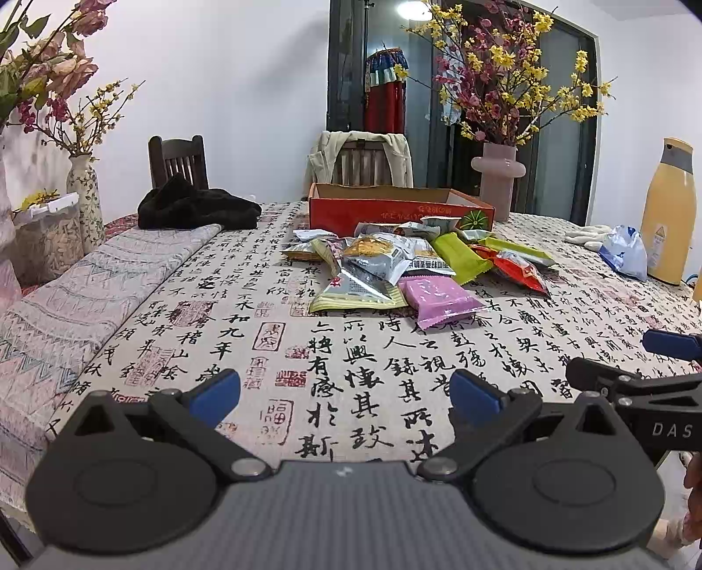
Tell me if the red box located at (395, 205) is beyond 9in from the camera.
yes

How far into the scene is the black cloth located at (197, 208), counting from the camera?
approximately 59.6cm

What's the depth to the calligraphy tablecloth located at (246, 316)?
approximately 30.9cm

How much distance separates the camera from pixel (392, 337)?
approximately 28.4cm

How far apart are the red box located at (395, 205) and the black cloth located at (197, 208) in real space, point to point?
approximately 38.6cm

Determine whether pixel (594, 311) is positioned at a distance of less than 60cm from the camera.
yes

